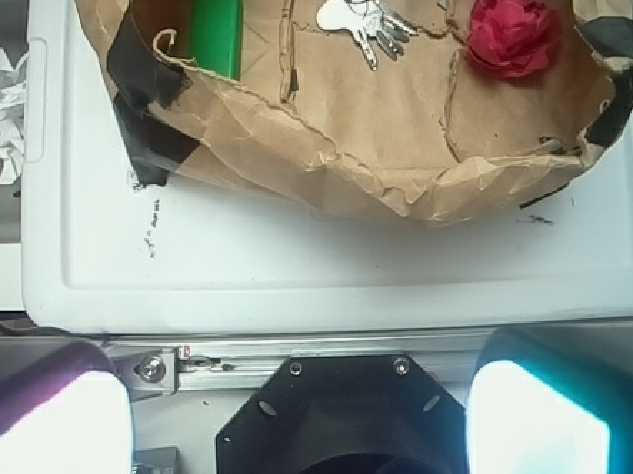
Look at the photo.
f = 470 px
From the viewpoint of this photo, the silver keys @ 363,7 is 11.4 inches away.
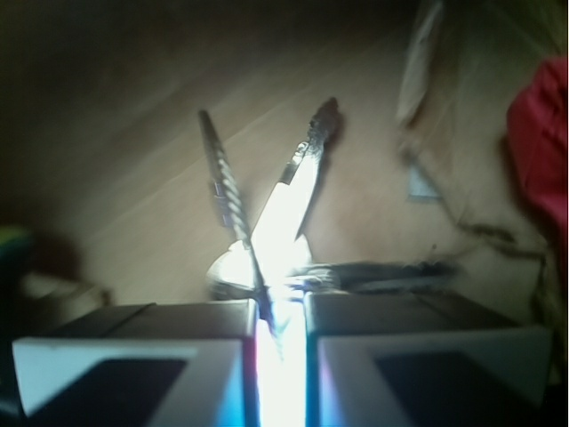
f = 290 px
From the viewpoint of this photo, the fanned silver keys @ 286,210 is 3.1 inches away.
